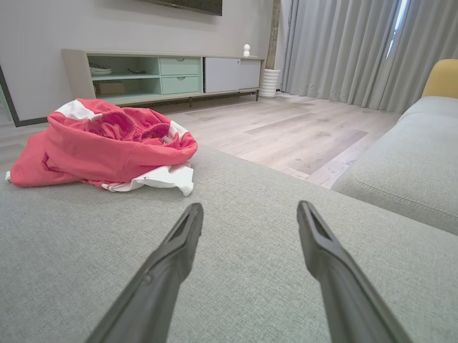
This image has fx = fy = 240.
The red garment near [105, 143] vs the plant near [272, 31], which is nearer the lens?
The red garment, I think.

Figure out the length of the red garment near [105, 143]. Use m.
Probably 0.252 m.

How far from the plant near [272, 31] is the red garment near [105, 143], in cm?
About 341.6 cm.

